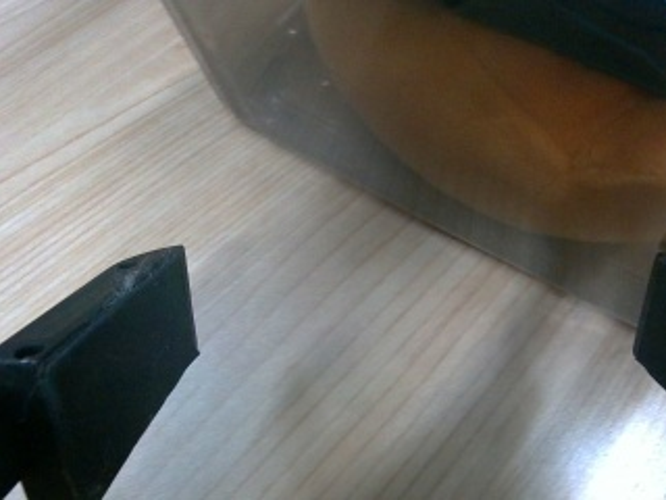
Guess how far the surface at (x=496, y=294) is from the lens.
approx. 0.132m
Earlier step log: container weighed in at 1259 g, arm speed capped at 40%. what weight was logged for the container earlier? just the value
1259 g
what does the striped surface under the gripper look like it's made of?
light wood or wood-effect laminate
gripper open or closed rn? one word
open
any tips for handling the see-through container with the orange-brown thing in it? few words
grip gently, don't crush the sides
